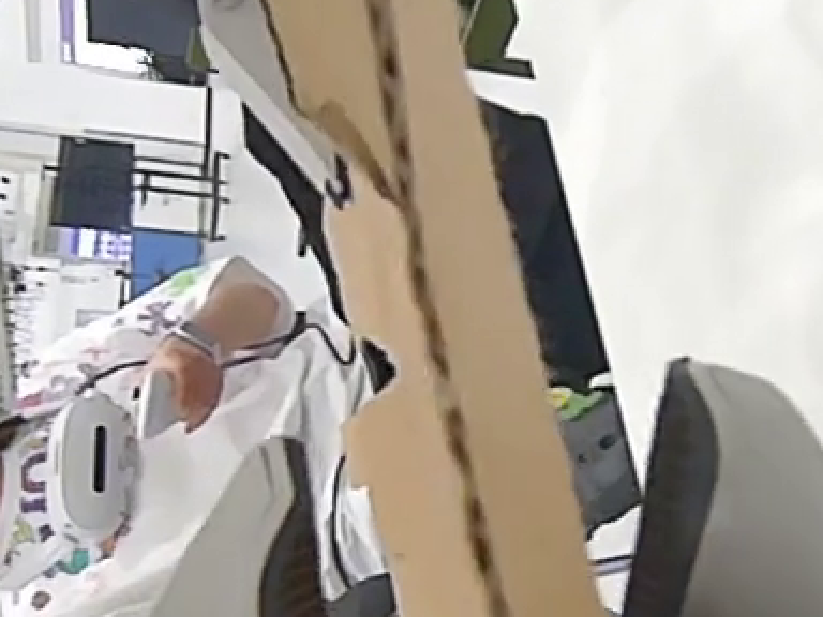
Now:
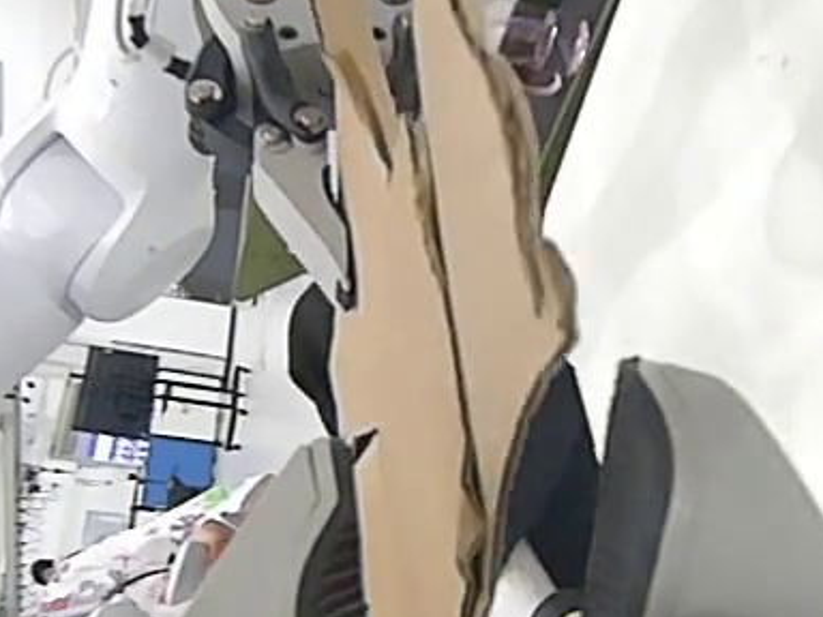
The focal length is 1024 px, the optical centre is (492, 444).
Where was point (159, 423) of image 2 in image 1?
[140, 215]
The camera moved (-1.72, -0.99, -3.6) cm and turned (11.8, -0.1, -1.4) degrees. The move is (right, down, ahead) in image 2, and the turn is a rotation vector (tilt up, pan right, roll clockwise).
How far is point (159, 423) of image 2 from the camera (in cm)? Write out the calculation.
In image 1: (140, 215)
Lens distortion: small
Without the rotation = (140, 215) rotated by (-11.8, 0.1, 1.4) degrees = (154, 421)
Shift in x = 154 − 159 = -5 px, too small to triangulate
Estimated depth ≈ 559.9 cm
